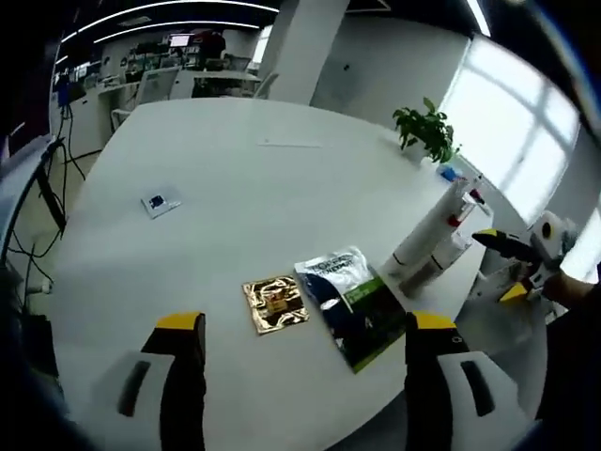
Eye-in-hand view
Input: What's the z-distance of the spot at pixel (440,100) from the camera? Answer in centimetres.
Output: ~165.5 cm
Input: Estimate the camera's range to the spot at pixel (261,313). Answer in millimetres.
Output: ~203 mm
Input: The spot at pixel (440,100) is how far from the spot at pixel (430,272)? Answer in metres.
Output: ~2.630 m
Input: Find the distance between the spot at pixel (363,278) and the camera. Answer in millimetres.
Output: ~271 mm
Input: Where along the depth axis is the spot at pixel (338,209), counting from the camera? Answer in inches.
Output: ~15.0 in
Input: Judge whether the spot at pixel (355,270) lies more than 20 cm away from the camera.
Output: yes
